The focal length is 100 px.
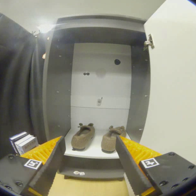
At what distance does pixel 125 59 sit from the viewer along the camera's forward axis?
0.574 m

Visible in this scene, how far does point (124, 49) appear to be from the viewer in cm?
56.4

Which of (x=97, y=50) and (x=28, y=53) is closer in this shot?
(x=97, y=50)

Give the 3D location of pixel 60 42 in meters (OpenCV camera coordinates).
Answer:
(-0.149, -0.259, 0.347)

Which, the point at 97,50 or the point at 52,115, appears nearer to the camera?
the point at 52,115

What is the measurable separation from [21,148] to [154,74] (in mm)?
725

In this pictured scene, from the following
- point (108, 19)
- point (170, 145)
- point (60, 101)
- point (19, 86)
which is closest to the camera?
point (170, 145)

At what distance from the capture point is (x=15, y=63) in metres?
0.652

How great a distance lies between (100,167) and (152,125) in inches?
16.62

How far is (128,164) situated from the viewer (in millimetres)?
82

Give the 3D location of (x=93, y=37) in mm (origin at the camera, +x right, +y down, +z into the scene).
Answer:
(-19, -345, 439)

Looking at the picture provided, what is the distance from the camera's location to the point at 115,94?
595mm

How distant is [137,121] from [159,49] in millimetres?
341

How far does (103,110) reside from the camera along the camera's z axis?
0.606 metres

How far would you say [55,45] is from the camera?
0.317 m

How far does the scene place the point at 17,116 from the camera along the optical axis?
2.389 ft

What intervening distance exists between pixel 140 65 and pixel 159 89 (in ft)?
0.660

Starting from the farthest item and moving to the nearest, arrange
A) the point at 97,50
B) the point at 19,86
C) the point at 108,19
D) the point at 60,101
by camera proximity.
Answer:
the point at 19,86 → the point at 97,50 → the point at 60,101 → the point at 108,19

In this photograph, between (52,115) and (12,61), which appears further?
(12,61)

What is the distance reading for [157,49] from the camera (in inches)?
9.85

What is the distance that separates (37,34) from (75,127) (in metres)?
1.163

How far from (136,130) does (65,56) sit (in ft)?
1.663

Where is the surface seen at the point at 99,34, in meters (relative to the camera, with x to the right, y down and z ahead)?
(0.014, -0.328, 0.395)
